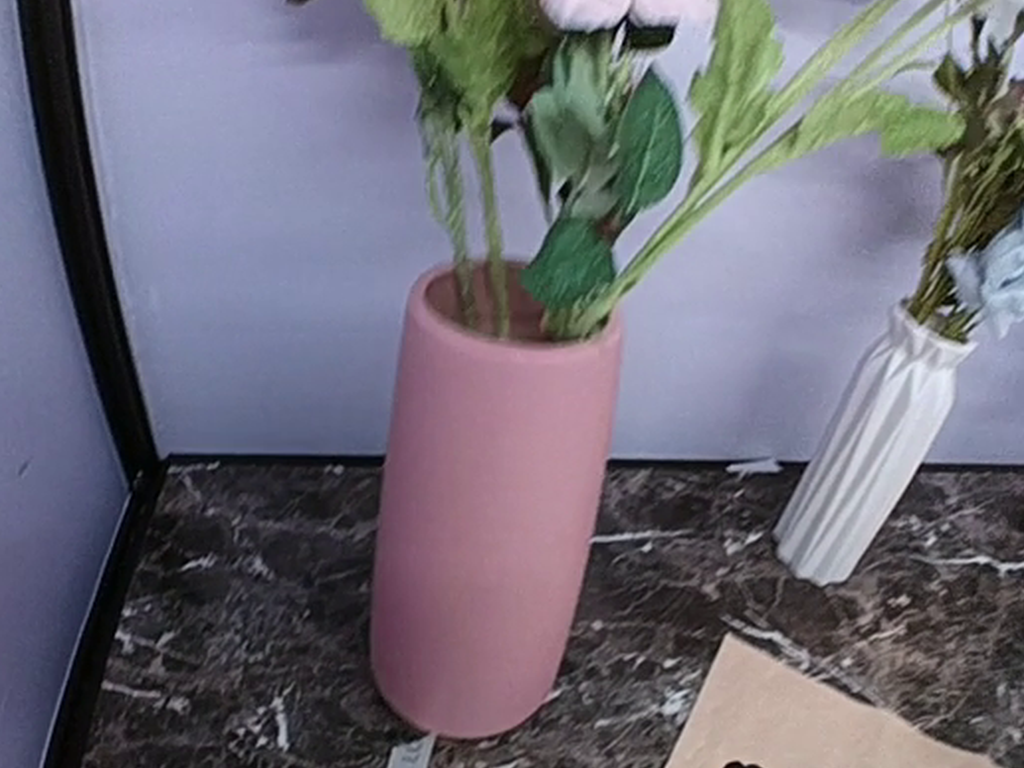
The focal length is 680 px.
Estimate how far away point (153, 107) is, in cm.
41.5
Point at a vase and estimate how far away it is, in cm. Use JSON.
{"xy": [502, 428], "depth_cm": 25.5}
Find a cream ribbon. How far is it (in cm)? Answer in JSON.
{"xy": [409, 761], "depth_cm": 39.5}
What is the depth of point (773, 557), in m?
0.528
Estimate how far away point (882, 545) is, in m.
0.539
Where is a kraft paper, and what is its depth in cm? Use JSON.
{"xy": [854, 751], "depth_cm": 38.6}
